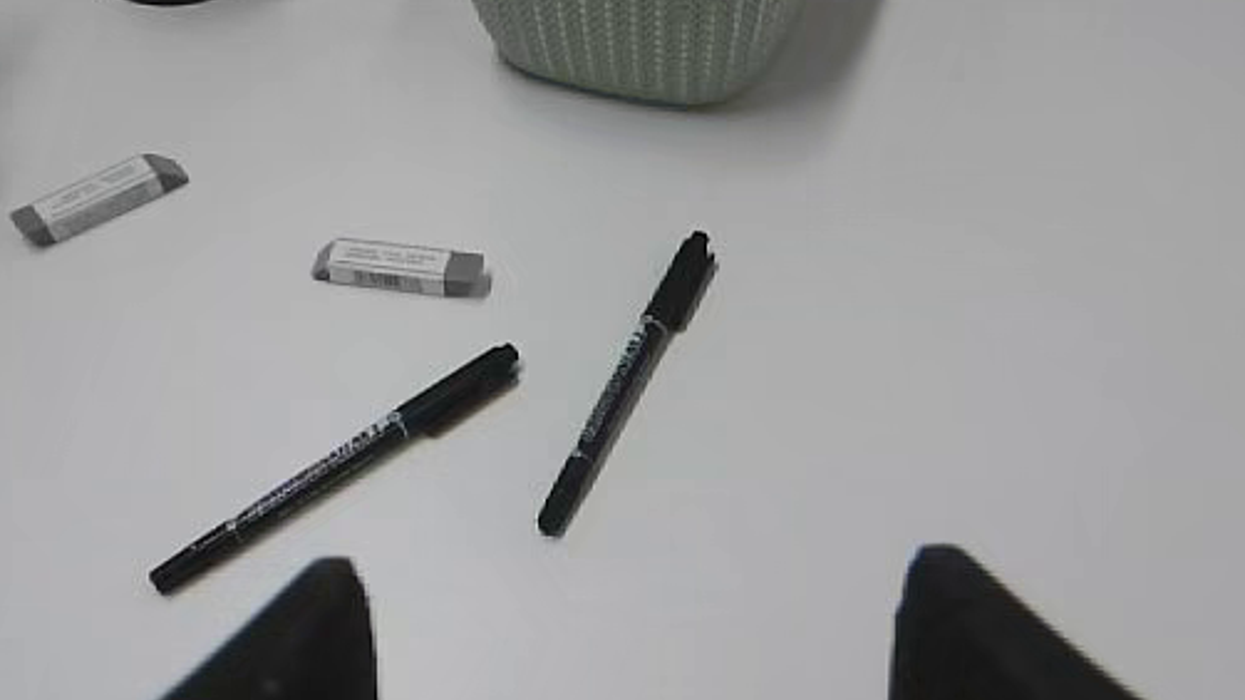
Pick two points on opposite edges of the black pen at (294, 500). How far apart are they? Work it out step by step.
True size ~ 13.6 cm
Opposite edges: (158, 587), (518, 358)
Size in the image = sqrt((518 - 158)**2 + (587 - 358)**2) = 427 px
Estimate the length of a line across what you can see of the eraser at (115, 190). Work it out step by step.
True size ~ 6.2 cm
Opposite edges: (23, 232), (177, 163)
Size in the image = sqrt((177 - 23)**2 + (232 - 163)**2) = 169 px
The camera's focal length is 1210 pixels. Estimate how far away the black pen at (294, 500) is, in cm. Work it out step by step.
Depth = focal length * true size / size in the image = 1210 * 13.6 / 427 = 38.5 cm
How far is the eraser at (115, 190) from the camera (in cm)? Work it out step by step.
Depth = focal length * true size / size in the image = 1210 * 6.2 / 169 = 44.4 cm
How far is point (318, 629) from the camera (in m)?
0.101
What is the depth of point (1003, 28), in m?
0.548
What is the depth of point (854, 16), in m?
0.555
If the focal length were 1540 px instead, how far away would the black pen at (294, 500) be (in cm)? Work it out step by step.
Depth = focal length * true size / size in the image = 1540 * 13.6 / 427 = 49.0 cm
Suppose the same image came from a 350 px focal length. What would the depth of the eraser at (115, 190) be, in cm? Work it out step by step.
Depth = focal length * true size / size in the image = 350 * 6.2 / 169 = 12.8 cm
